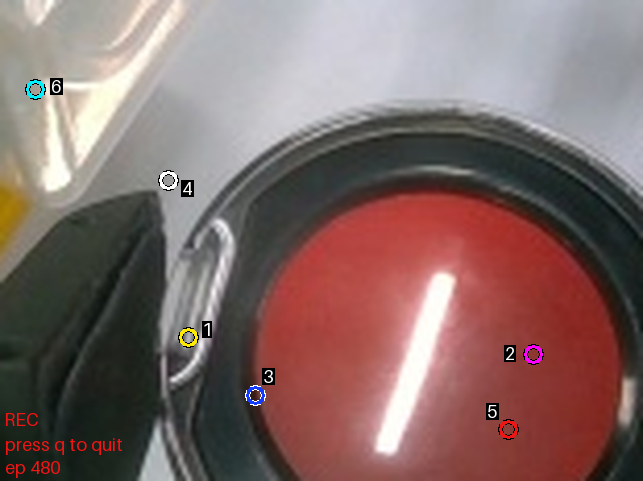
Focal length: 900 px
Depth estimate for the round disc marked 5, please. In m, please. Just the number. 0.083
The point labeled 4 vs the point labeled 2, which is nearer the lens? point labeled 2
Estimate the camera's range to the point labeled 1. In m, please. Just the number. 0.084
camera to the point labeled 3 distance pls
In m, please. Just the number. 0.083
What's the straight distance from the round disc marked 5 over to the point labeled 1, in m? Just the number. 0.030
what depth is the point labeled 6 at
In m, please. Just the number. 0.139
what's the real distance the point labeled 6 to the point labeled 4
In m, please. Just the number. 0.267
